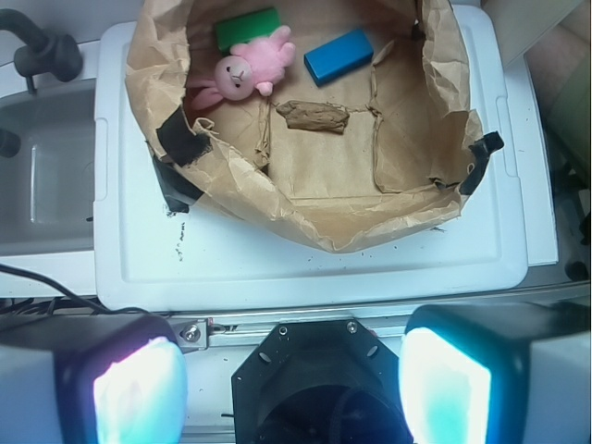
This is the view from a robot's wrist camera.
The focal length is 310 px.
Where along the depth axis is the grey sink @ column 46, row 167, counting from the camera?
It's about 0.317 metres away.
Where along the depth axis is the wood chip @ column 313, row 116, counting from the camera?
It's about 0.286 metres away.
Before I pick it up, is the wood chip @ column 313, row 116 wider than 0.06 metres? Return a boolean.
False
